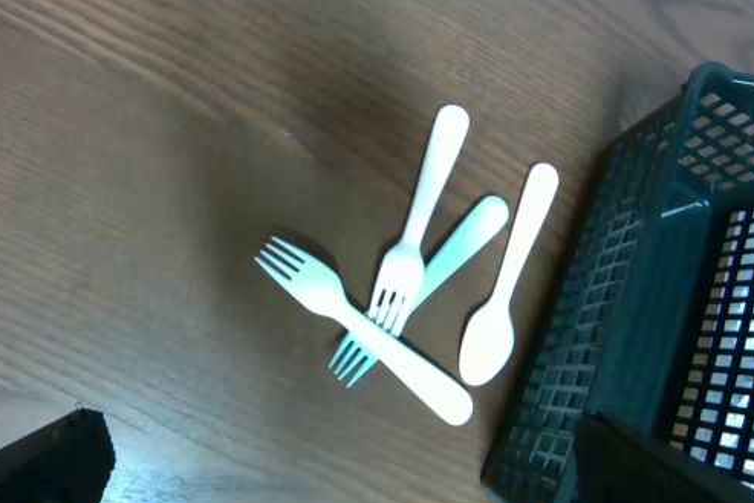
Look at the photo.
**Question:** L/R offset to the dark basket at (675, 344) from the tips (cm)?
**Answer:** 23.4 cm to the right, approximately.

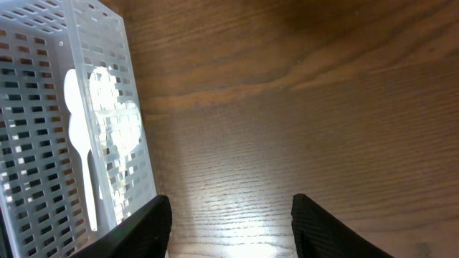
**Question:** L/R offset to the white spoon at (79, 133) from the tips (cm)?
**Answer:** 18.8 cm to the left, approximately.

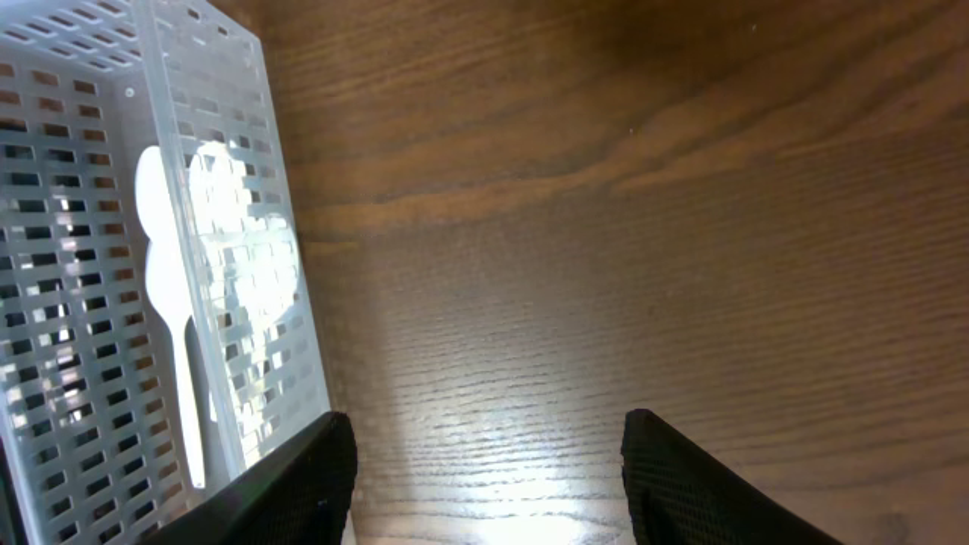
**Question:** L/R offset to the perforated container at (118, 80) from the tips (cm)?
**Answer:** 21.4 cm to the left, approximately.

